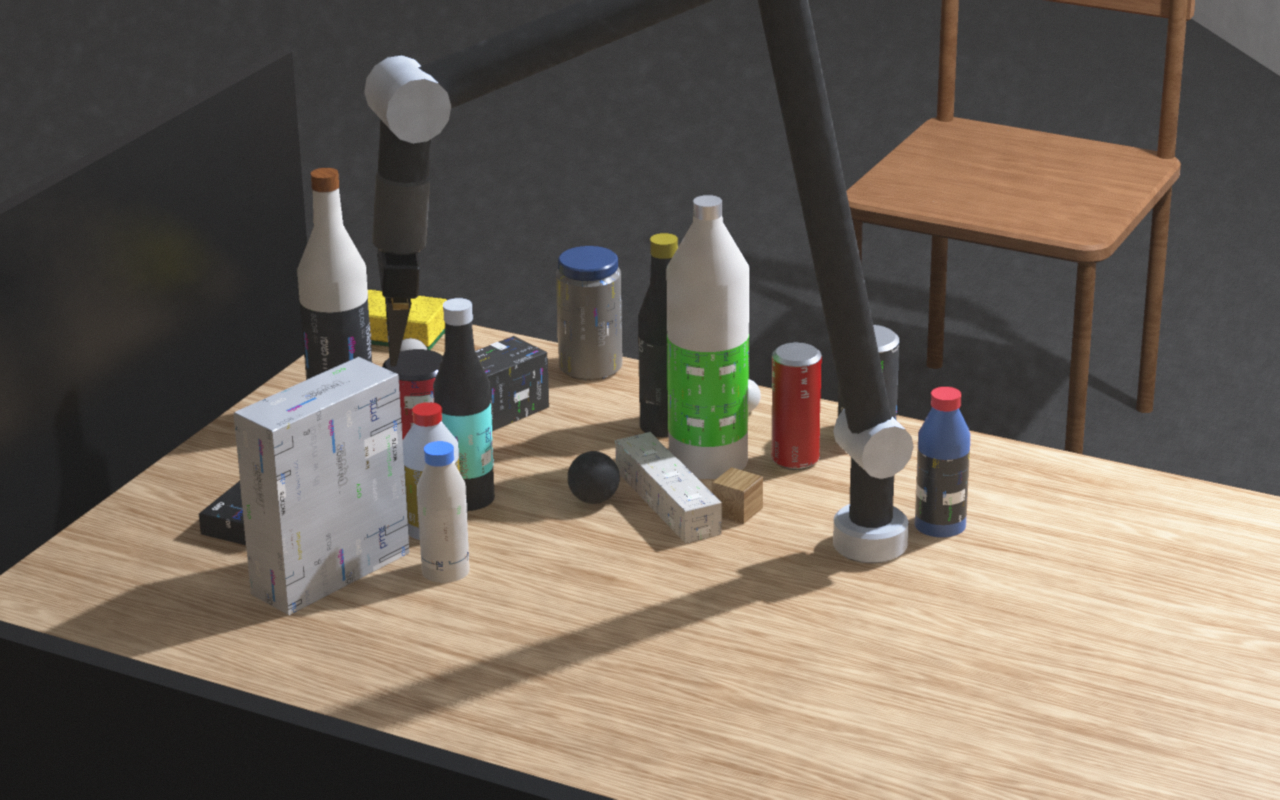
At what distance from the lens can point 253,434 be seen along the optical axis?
2.552m

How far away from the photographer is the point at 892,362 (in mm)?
2885

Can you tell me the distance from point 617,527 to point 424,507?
0.234m

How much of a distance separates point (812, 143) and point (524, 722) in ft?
1.994

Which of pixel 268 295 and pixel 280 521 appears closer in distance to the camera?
pixel 280 521

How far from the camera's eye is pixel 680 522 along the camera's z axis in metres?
2.738

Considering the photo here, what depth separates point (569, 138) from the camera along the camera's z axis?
218.76 inches

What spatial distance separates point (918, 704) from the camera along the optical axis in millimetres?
2468

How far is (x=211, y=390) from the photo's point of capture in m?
3.169

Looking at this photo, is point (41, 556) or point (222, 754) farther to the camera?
point (41, 556)

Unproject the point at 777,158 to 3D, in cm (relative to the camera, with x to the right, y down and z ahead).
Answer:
(28.6, -50.2, 544.1)

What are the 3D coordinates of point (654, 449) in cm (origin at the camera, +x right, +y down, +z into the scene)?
(1.6, 5.4, 284.1)

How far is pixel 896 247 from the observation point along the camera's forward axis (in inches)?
198.04

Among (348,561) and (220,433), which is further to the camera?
(220,433)

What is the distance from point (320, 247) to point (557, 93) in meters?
2.961

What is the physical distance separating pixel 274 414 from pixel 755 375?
6.805 ft

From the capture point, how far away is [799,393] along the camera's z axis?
111.38 inches

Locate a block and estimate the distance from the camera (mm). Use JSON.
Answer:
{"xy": [739, 494], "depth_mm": 2759}

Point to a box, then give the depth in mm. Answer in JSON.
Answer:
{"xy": [322, 484], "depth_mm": 2601}
